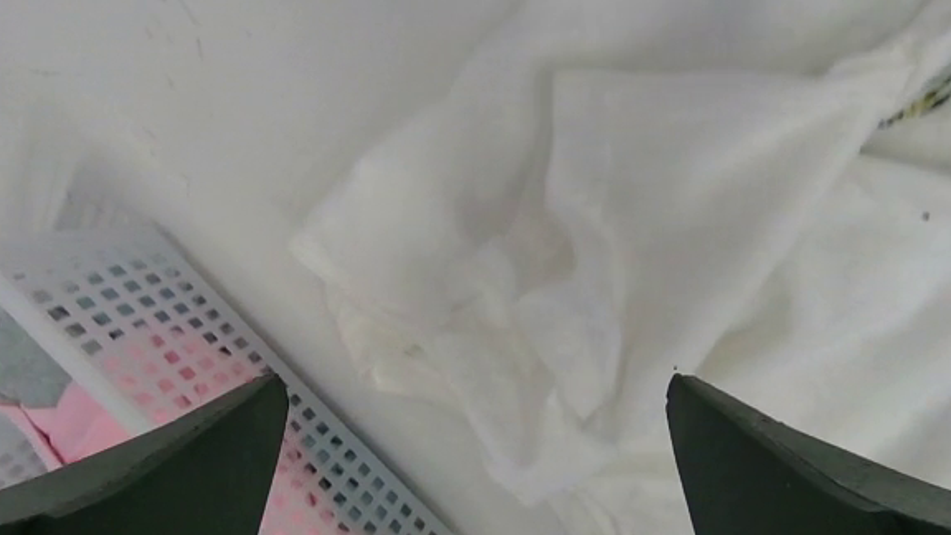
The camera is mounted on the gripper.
Query: If an object at the centre and the grey cloth at (12, 370) were listed from left to right, would the grey cloth at (12, 370) be listed after or before the centre object?
Result: before
Query: If the white lattice basket at (108, 299) were pushed directly away from the centre of the photo, which way would it move in the image, left or right?
Result: left
Query: Sliding the camera sideways to centre the white cloth at (636, 197), which way should it move, right or left?
Result: right
